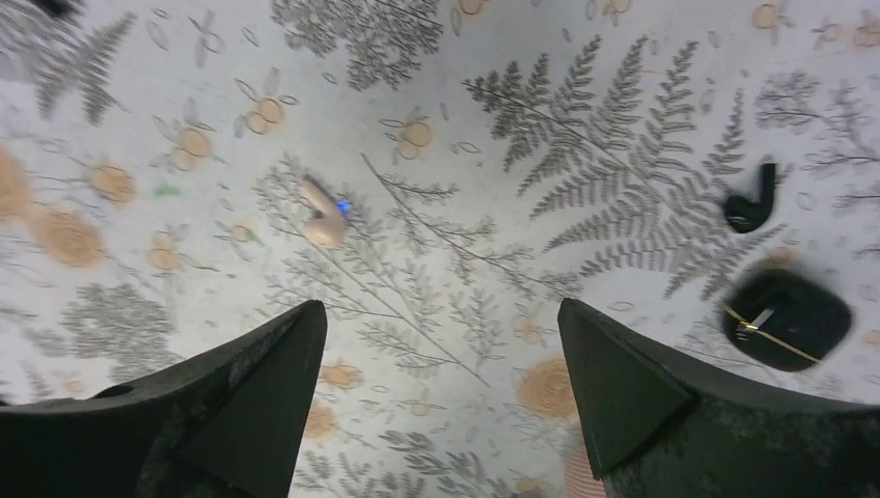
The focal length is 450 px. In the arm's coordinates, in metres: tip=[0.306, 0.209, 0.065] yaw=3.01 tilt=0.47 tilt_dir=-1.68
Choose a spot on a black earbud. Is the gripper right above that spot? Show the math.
Black earbud: at (746, 213)
Where the gripper would land: (445, 239)
Gap right in the image ≈ 0.130 m
Gap up in the image ≈ 0.014 m
Image right, in the arm's axes = (cos(yaw), sin(yaw)) = (cos(3.01), sin(3.01)) = (-0.991, 0.131)
Image up, in the arm's axes = (-sin(yaw), cos(yaw)) = (-0.131, -0.991)
Move = gap right · image right + gap up · image up = 0.130 · (-0.991, 0.131) + 0.014 · (-0.131, -0.991) = (-0.131, 0.003) m
Goal = tip + move = (0.306, 0.209) + (-0.131, 0.003) = (0.175, 0.212) m
Length of the move = √((-0.131)² + 0.003²) = 0.131 m
Lined up (within 0.02 m)? 0.131 ≥ 0.02, so no
